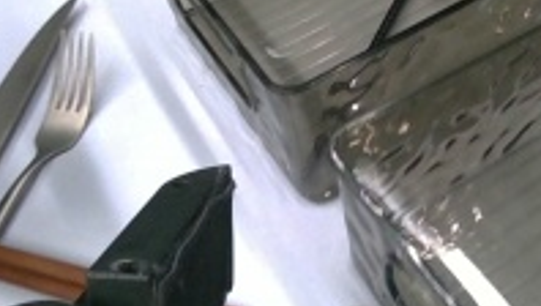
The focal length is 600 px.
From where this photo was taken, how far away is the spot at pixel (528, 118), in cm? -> 23.9 cm
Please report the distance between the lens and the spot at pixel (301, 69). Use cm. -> 30.5 cm
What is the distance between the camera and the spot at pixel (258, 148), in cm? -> 28.3 cm
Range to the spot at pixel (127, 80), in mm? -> 325 mm
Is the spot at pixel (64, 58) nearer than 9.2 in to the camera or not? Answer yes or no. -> no
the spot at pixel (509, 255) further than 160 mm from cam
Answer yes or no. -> yes
